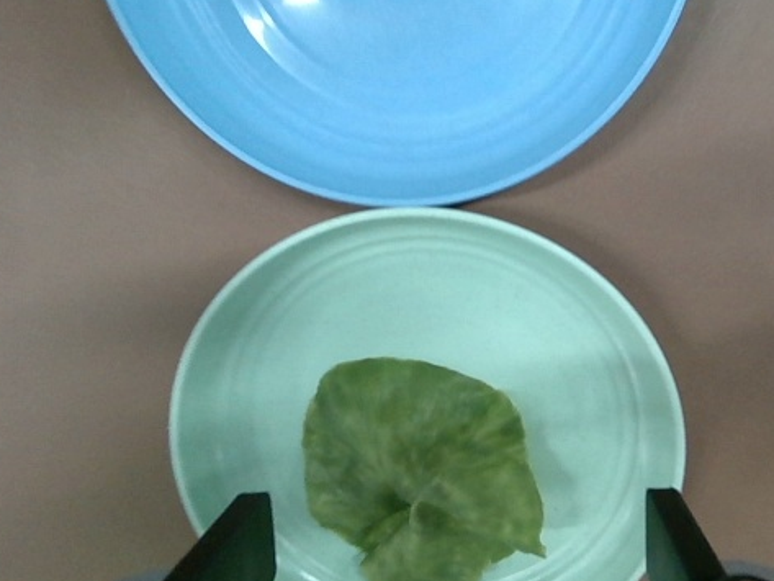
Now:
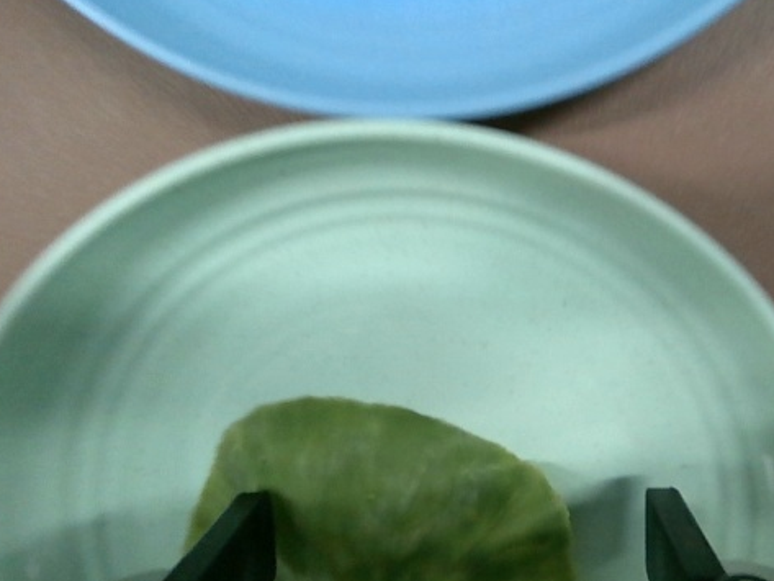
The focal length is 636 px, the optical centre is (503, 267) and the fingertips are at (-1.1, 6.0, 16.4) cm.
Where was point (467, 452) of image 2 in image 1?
[463, 385]
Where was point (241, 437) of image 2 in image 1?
[329, 383]
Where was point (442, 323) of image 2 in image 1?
[444, 309]
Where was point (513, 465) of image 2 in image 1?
[490, 392]
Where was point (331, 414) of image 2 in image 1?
[382, 367]
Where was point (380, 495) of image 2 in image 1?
[413, 411]
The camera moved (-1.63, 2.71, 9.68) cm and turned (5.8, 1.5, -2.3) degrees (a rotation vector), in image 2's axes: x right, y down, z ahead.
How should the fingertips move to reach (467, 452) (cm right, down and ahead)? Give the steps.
Match in image 1: (463, 385)
Lens distortion: small
Corrected for the turn = (463, 385) rotated by (-5.8, -1.5, 2.3) degrees = (439, 451)
Disparity in x = 439 − 467 = -28 px
Pixels from centre = 439 − 503 = -64 px
Depth = (focal length × move right − pixels from centre × move ahead) / disparity = (636 × (-1.63) − (-64) × 9.68) / (-28) = (-1036.68 − (-619.52)) / (-28) = -417.16 / (-28) = 14.9 cm
Right of the camera = (x − centre x) × depth / focal length = (467 − 503) × 14.9 / 636 = -0.8 cm
Down from the camera = (y − centre y) × depth / focal length = (452 − 267) × 14.9 / 636 = 4.3 cm
From the fingertips = (right, down, depth) − fingertips = (-0.8, 4.3, 14.9) − (-1.1, 6.0, 16.4) = (0.3, -1.7, -1.5) cm
Between the fingers? maybe
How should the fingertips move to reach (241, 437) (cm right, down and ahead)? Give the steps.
Match in image 1: (329, 383)
Lens distortion: small
Corrected for the turn = (329, 383) rotated by (-5.8, -1.5, 2.3) degrees = (301, 444)
Disparity in x = 301 − 241 = 60 px
Pixels from centre = 301 − 503 = -202 px
Depth = (focal length × move right − pixels from centre × move ahead) / disparity = (636 × (-1.63) − (-202) × 9.68) / 60 = (-1036.68 − (-1955.36)) / 60 = 918.68 / 60 = 15.3 cm
Right of the camera = (x − centre x) × depth / focal length = (241 − 503) × 15.3 / 636 = -6.3 cm
Down from the camera = (y − centre y) × depth / focal length = (437 − 267) × 15.3 / 636 = 4.1 cm
From the fingertips = (right, down, depth) − fingertips = (-6.3, 4.1, 15.3) − (-1.1, 6.0, 16.4) = (-5.2, -1.9, -1.1) cm
Between the fingers? no
